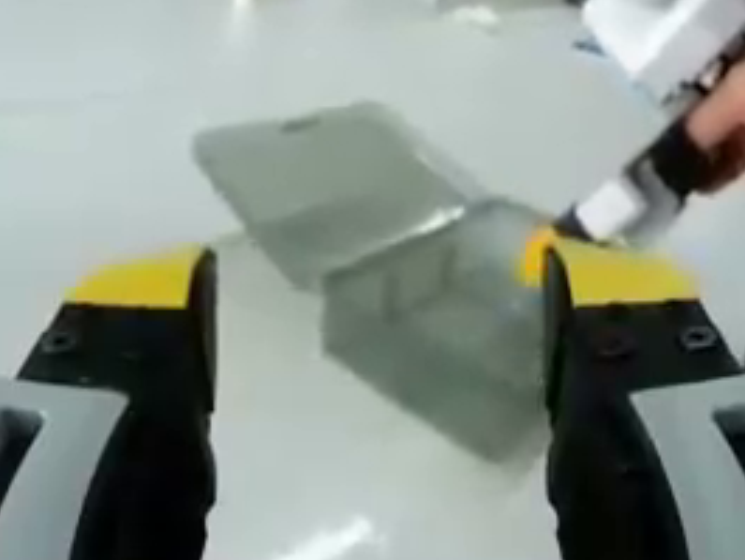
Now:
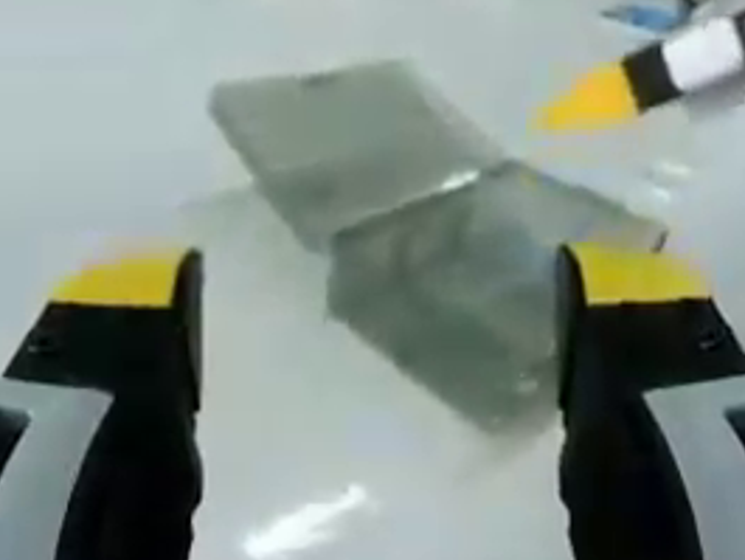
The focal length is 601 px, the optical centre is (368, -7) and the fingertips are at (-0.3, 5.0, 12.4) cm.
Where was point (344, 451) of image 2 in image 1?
[346, 483]
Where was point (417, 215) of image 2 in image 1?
[406, 254]
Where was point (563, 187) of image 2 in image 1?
[548, 221]
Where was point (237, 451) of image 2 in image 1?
[241, 488]
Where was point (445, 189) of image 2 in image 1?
[432, 228]
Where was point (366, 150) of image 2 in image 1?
[351, 193]
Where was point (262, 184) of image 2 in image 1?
[250, 228]
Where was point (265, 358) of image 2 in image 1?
[263, 397]
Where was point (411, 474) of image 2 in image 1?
[413, 506]
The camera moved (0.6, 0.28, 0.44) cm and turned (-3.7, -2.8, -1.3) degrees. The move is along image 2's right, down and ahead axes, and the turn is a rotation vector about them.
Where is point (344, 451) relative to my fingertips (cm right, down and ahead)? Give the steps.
Match in image 1: (346, 483)
Lens distortion: too large to triangulate
Depth by eye: about 18.6 cm
Right of the camera: about -1.0 cm
Down from the camera: about 18.1 cm
From the fingertips = (right, down, depth) - fingertips = (-1.0, 18.1, 18.6) - (-0.3, 5.0, 12.4) = (-0.7, 13.1, 6.2) cm
Would closing now pinch that exact spot? no
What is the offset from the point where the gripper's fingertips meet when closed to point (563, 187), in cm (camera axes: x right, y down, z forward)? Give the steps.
Match in image 1: (548, 221)
Lens distortion: too large to triangulate
Depth by eye: about 34.2 cm
Right of the camera: about 12.0 cm
Down from the camera: about 11.9 cm
From the fingertips = (right, down, depth) - fingertips = (12.0, 11.9, 34.2) - (-0.3, 5.0, 12.4) = (12.3, 6.9, 21.8) cm
Would closing now pinch that exact spot? no
